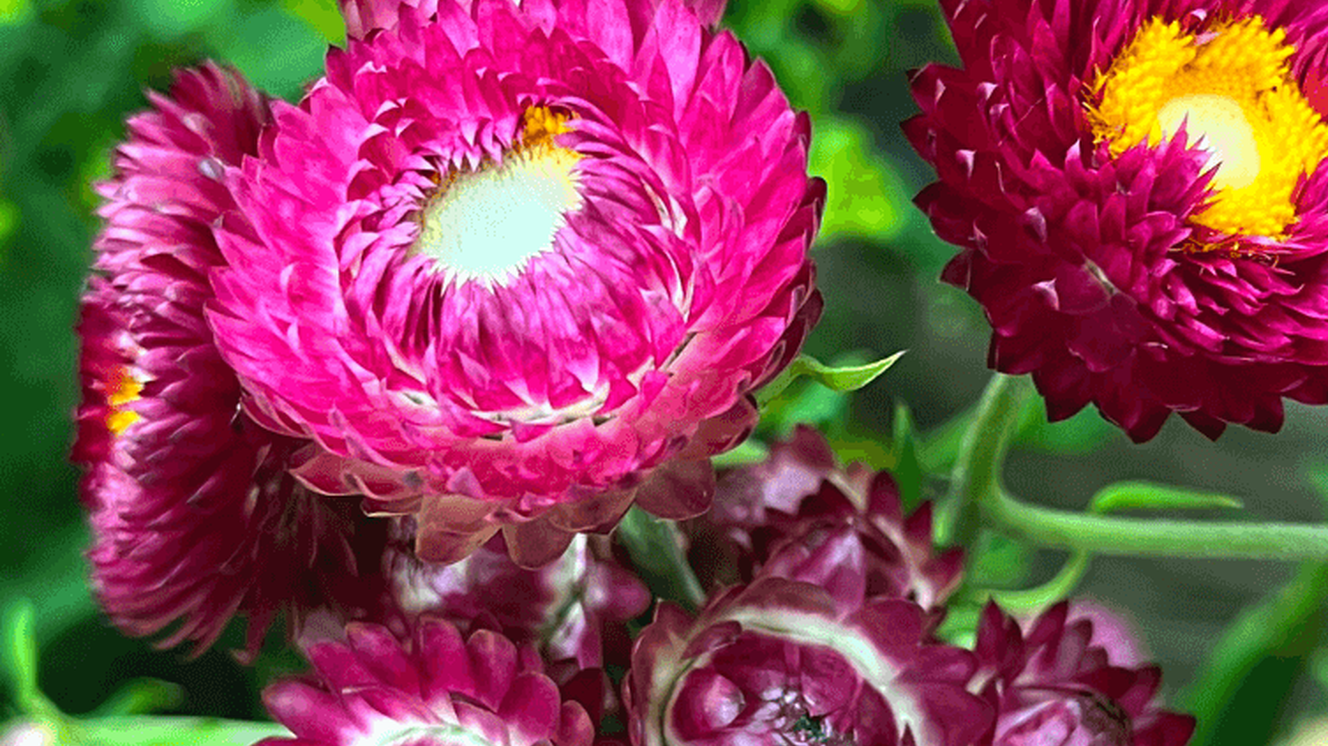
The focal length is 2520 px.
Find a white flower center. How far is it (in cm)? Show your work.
Pixel: (503, 205)
Edge pixels: (441, 268), (568, 119)
Span in the image = √((568 - 441)² + (268 - 119)²) = 196 px
True span ≈ 1.6 cm
Distance = focal length · true span / span in the image = 2520 · 1.6 / 196 = 20.6 cm
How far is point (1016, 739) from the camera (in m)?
0.23
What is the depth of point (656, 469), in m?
0.21
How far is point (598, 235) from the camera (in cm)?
20.6
